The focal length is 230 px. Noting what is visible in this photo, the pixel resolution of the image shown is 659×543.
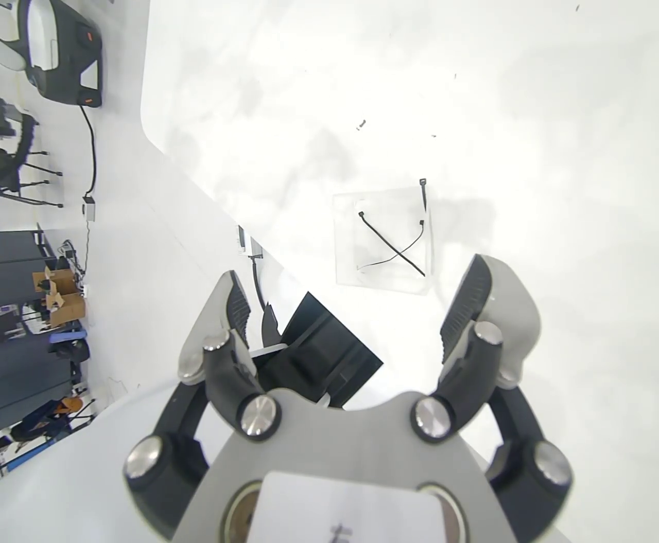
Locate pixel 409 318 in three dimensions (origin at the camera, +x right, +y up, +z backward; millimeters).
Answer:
(66, -70, -250)

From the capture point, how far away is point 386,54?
220mm

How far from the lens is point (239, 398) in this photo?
0.208ft

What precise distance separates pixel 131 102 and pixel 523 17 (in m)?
2.651

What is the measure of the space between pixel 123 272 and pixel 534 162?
11.219 feet

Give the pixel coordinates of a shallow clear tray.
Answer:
[345,277]

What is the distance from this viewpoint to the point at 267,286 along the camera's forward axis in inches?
53.10

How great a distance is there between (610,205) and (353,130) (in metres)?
0.222

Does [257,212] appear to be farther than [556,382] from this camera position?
Yes

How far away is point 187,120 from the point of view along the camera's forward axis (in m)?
0.388

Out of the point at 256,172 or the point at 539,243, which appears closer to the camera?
the point at 539,243

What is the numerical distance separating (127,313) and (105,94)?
217.7 cm

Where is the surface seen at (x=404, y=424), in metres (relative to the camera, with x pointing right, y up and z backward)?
(0.014, -0.042, -0.056)

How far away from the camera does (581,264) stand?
174 millimetres

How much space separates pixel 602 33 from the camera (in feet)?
0.492

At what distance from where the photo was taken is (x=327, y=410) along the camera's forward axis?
59 millimetres

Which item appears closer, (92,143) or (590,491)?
(590,491)

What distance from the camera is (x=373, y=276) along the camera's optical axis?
0.866 ft
